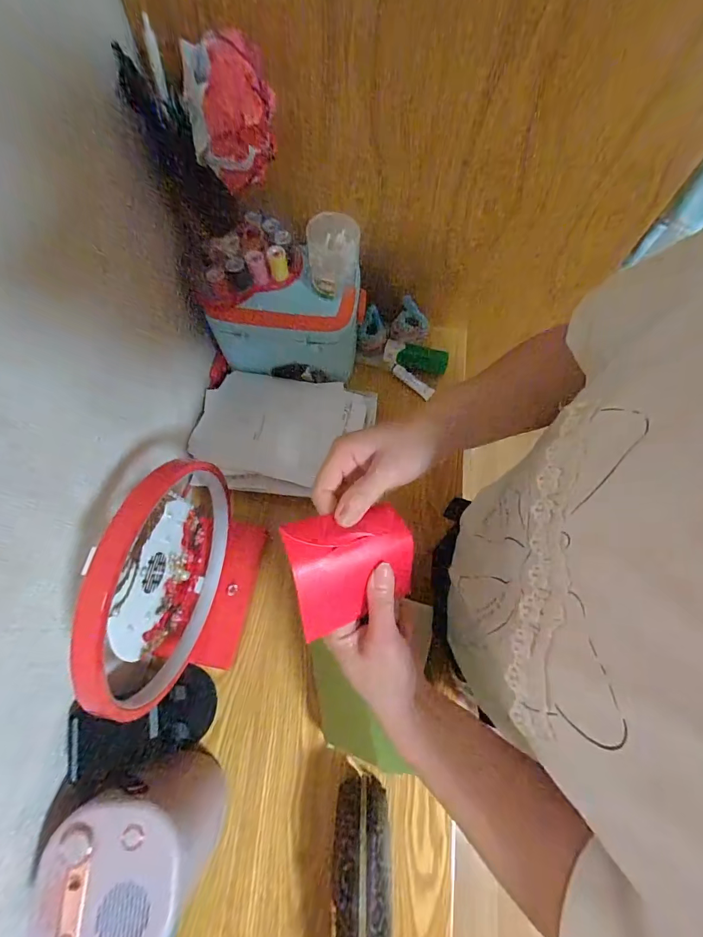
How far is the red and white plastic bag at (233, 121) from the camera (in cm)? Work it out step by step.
Endpoints: (212, 30), (252, 186)
Actual size ≈ 15.6 cm
Size in the image = √((252 − 212)² + (186 − 30)²) = 161 px
Focal length ≈ 400 px
Depth = focal length × actual size ÷ size in the image = 400 × 15.6 ÷ 161 = 38.8 cm
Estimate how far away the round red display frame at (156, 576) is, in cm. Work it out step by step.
Endpoints: (190, 460), (123, 724)
Actual size ≈ 29.8 cm
Size in the image = √((190 − 123)² + (724 − 460)²) = 272 px
Depth = focal length × actual size ÷ size in the image = 400 × 29.8 ÷ 272 = 43.8 cm
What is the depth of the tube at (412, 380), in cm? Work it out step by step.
Endpoints: (391, 367), (432, 397)
Actual size ≈ 8.4 cm
Size in the image = √((432 − 391)² + (397 − 367)²) = 51 px
Depth = focal length × actual size ÷ size in the image = 400 × 8.4 ÷ 51 = 65.9 cm
